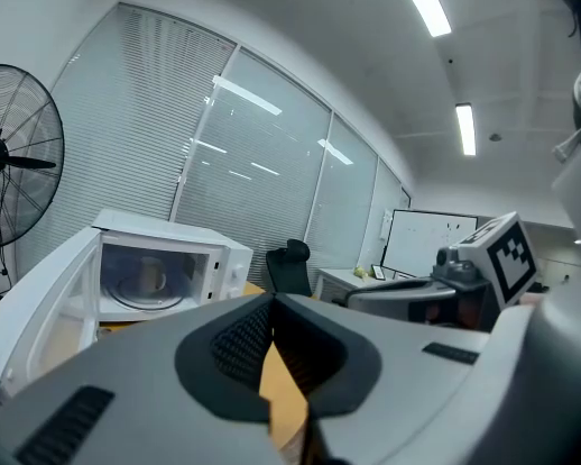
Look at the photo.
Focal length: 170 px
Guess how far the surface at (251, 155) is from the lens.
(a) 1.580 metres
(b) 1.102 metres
(b)
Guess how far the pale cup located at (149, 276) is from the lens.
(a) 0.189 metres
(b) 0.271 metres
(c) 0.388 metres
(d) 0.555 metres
(c)
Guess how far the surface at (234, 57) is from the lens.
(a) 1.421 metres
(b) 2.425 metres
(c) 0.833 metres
(c)
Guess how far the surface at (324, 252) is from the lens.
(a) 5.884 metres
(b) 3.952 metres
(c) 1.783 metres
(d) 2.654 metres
(c)
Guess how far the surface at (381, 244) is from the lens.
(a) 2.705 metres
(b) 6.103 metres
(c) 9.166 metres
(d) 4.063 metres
(a)
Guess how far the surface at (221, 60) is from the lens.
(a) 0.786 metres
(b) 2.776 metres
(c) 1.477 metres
(a)
